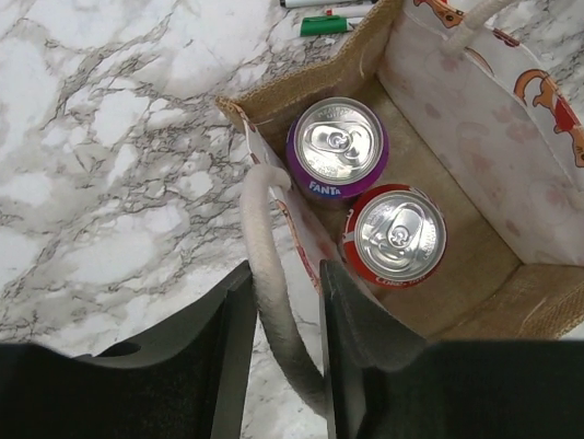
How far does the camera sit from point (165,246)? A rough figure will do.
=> I'd say 38 cm.
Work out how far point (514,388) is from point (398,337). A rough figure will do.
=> 5 cm
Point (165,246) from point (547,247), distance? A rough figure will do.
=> Roughly 30 cm in a straight line.
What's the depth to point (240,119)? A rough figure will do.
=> About 23 cm from the camera.
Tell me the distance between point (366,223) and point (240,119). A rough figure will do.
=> Approximately 9 cm.
